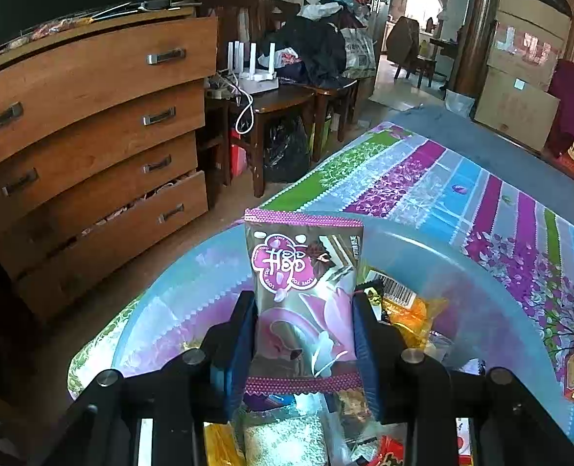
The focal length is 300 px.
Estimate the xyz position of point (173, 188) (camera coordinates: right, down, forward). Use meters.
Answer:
(-0.404, -0.155, 1.012)

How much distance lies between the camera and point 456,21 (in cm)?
301.7

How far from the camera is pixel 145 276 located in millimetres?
977

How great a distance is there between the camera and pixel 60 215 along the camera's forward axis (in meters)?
0.680

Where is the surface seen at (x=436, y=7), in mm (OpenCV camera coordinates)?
(2112, -3286, 3055)

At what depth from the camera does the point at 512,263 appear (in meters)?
0.442

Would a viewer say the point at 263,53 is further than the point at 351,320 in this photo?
Yes

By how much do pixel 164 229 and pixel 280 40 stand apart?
3.582 ft

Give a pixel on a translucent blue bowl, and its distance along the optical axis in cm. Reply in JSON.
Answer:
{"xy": [494, 295], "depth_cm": 24.2}

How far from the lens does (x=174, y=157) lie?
958 millimetres

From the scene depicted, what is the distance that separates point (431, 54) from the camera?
3.314 metres

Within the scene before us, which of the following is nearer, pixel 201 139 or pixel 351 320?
pixel 351 320

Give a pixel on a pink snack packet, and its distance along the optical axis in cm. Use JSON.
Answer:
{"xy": [303, 289], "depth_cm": 11.7}

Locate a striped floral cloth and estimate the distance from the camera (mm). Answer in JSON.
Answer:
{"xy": [470, 196], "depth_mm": 578}

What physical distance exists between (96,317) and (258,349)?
38.89 inches

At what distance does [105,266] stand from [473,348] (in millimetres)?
1039

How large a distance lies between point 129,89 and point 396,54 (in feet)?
12.701

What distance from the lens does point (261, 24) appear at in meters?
1.305

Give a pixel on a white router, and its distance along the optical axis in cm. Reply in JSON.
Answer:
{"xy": [254, 76], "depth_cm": 116.5}

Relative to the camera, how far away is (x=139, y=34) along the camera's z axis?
529 millimetres

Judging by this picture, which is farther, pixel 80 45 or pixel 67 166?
pixel 67 166
